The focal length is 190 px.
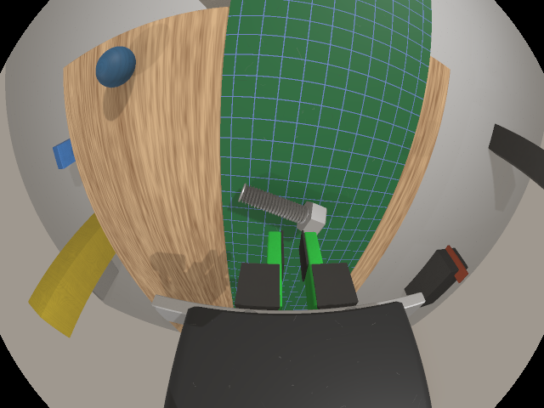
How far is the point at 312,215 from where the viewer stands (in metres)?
0.18

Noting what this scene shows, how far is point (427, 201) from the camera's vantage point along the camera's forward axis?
1229mm

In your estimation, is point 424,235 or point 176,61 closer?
point 176,61

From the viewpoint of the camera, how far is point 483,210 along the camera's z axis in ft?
4.17

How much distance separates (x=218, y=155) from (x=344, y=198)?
0.467 ft

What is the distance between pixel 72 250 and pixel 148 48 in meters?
1.33

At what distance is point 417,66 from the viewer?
0.11 m

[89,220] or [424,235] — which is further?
[424,235]

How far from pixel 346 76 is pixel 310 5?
0.247 ft

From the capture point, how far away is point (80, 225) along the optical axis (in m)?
1.52

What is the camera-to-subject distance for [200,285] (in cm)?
31.4

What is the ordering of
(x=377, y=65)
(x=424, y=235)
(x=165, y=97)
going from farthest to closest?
1. (x=424, y=235)
2. (x=165, y=97)
3. (x=377, y=65)

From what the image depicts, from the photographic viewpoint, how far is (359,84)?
0.433 feet

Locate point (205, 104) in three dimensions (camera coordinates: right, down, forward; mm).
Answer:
(-61, -92, 148)

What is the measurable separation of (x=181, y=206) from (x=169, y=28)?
20.3cm

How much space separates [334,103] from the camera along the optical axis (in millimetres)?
144

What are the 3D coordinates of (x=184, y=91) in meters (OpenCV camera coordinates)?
(-0.082, -0.105, 0.140)
